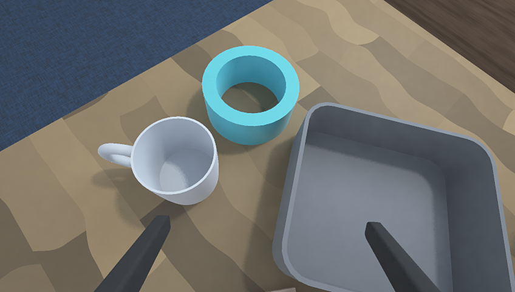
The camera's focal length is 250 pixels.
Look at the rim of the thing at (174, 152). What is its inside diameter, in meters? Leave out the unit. 0.066
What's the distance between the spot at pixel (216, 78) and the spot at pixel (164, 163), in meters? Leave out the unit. 0.109
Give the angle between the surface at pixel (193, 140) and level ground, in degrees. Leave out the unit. 86
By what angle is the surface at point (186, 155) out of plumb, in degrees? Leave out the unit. 90
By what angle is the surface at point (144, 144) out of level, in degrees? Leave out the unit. 89
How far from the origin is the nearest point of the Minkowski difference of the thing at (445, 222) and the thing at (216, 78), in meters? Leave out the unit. 0.017
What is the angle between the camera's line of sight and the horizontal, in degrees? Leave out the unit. 67
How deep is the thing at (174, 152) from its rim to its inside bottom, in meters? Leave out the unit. 0.065
